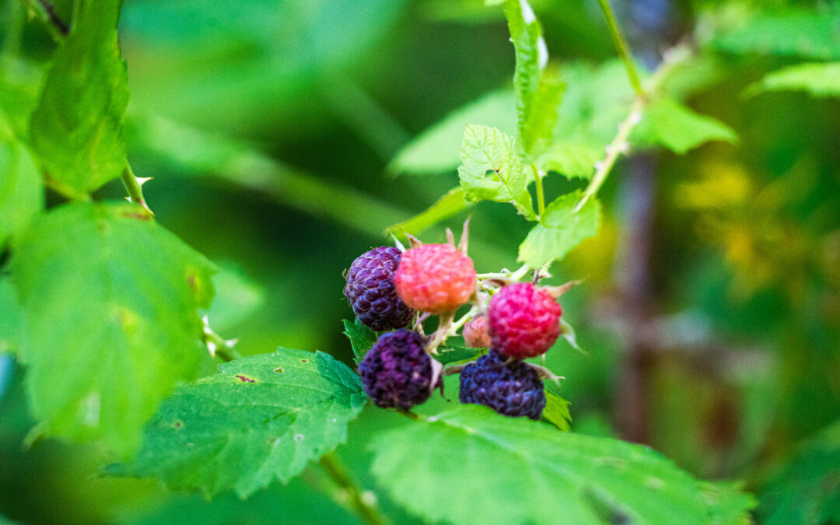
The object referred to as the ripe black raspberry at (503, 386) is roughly 13 mm long.
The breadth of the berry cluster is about 31 mm.
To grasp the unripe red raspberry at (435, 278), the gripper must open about 12 mm.
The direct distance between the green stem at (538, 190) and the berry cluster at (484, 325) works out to 24 mm.
